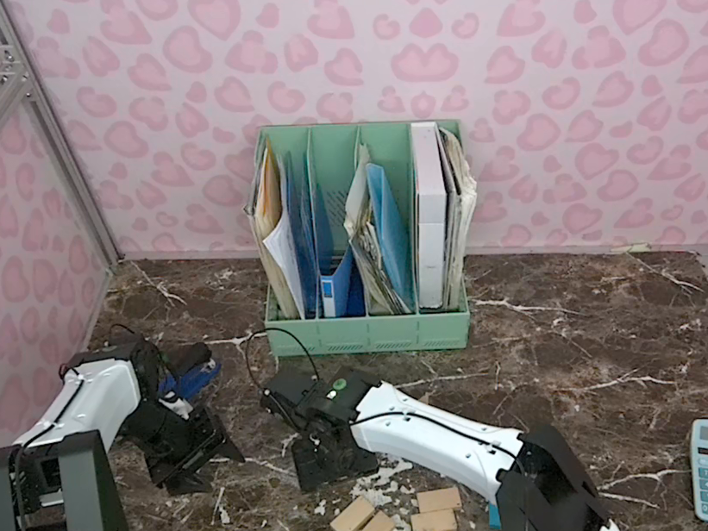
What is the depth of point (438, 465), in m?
0.65
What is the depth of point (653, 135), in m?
1.08
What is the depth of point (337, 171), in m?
1.09
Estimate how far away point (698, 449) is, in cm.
94.5
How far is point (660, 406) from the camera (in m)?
1.02
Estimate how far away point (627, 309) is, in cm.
114.9
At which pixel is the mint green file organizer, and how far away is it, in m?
(364, 226), 0.956 m
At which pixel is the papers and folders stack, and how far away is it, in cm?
(378, 253), 97.0 cm
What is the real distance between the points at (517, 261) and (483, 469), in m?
0.69
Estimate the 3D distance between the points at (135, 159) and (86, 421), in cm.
69.1
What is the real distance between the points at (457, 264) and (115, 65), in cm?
61.0
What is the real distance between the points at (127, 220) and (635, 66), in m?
0.92
